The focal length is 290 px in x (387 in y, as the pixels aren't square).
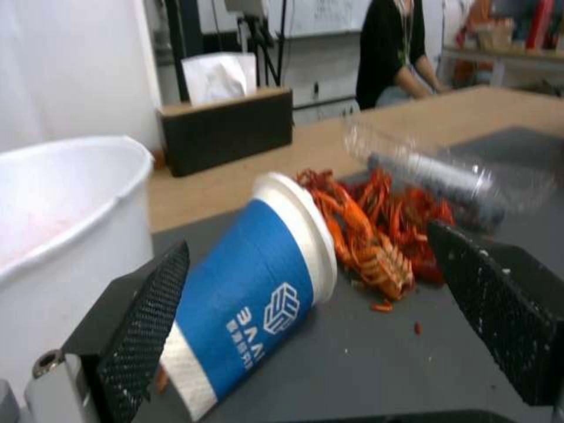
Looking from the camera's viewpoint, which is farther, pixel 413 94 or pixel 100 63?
pixel 413 94

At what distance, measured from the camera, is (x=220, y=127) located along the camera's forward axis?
0.477 m

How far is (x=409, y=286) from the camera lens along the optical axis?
0.782ft

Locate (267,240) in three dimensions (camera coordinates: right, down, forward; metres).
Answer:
(-0.010, 0.012, 0.189)

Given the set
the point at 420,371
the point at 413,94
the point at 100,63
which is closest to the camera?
the point at 420,371

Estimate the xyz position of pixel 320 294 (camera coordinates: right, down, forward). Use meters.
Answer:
(0.028, 0.043, 0.210)

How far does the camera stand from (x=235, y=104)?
1.563 ft

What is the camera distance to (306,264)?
19.3cm

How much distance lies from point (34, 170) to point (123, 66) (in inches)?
8.88

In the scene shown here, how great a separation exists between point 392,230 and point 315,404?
0.149 meters

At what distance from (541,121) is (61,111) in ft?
2.877

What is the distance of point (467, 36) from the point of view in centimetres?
139.7

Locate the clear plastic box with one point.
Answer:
[434, 170]

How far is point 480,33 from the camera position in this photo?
1318 millimetres

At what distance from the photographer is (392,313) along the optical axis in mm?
237

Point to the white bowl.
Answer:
(64, 224)

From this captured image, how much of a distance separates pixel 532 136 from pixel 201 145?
57.5cm

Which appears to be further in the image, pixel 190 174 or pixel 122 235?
pixel 190 174

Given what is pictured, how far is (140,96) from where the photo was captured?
489mm
